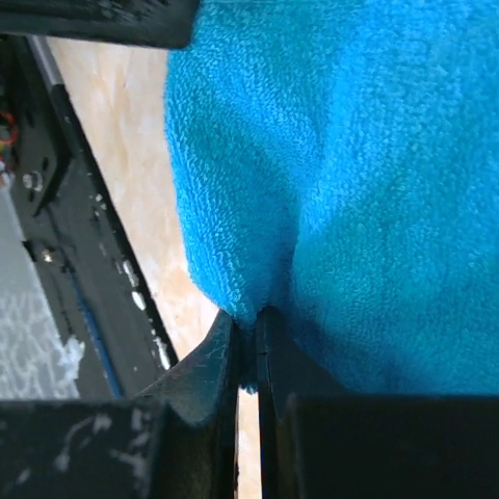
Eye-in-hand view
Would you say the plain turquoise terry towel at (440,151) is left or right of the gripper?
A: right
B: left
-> A
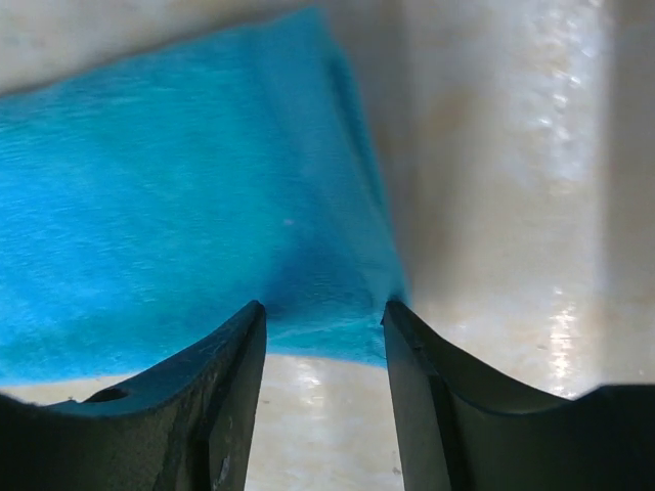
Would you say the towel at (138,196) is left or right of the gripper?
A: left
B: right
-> A
